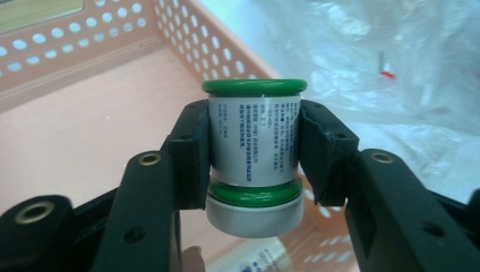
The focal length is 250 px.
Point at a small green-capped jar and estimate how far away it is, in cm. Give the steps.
Position in the image: (254, 200)
Opposite edges: (254, 79), (254, 237)
Apparent size = 237 - 79 = 158 px
Physical size ≈ 5.3 cm
Distance = focal length · physical size / apparent size = 250 · 5.3 / 158 = 8.4 cm
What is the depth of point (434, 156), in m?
0.220
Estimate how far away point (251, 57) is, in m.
0.154
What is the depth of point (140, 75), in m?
0.245
